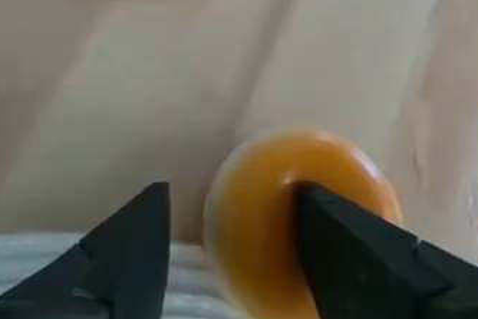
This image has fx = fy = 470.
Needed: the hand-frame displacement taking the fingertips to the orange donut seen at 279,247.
0.3 inches to the right, 0.2 inches down, 0.3 inches back
